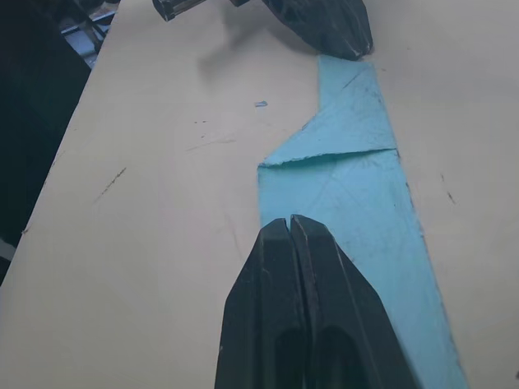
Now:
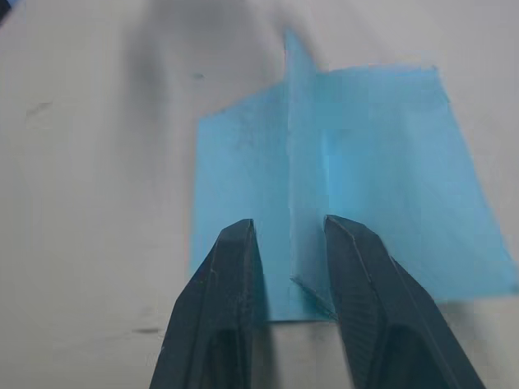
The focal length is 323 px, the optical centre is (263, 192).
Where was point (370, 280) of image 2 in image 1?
on the gripper
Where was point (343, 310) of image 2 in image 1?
on the gripper
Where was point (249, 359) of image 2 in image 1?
on the gripper
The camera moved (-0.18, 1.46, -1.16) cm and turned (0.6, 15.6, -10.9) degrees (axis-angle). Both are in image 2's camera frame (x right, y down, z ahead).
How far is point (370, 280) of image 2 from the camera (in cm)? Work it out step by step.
In image 1: it moves with the camera, so can't triangulate
Estimated depth ≈ 6.5 cm
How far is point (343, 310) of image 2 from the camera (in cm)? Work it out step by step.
In image 1: it moves with the camera, so can't triangulate
Estimated depth ≈ 7.5 cm
